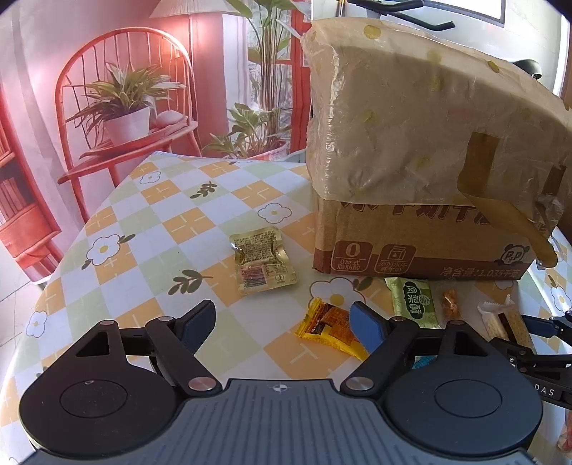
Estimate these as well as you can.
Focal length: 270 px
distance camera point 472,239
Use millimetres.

213 mm.

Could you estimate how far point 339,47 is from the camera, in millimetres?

129 mm.

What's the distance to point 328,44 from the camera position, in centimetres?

13 cm.

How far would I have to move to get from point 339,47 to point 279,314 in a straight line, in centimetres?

22 cm.

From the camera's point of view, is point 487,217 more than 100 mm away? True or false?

True.

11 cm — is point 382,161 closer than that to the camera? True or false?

False.

